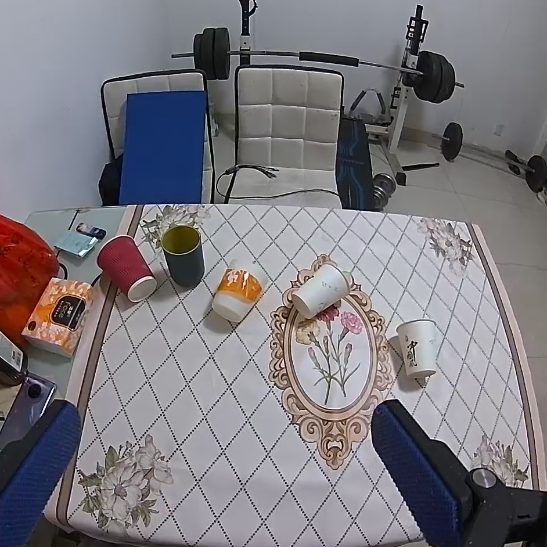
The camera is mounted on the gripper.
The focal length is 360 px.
Q: Would cropping away the left half of this picture keep the tissue box at x=54, y=323 in view? Answer in JSON.
A: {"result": "no"}
Q: Tallying items from right to left across the image, does the red ribbed cup at x=119, y=258 get tallied before the orange-and-white cup at x=238, y=292? Answer in JSON.
A: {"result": "no"}
Q: From the camera's viewpoint, would 'go right of the orange-and-white cup at x=238, y=292' be a good hint for finding the red ribbed cup at x=119, y=258? Answer in JSON.
A: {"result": "no"}
